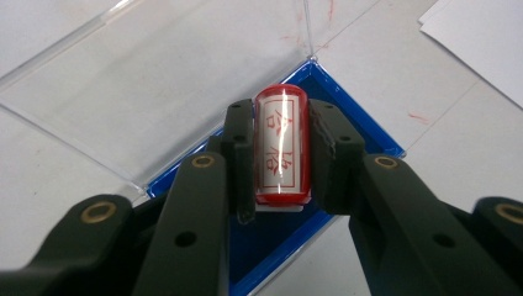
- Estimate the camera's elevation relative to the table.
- ~0.172 meters
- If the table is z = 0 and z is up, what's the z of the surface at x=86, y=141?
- ~0.000 meters
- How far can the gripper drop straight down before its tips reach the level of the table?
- ~0.068 meters
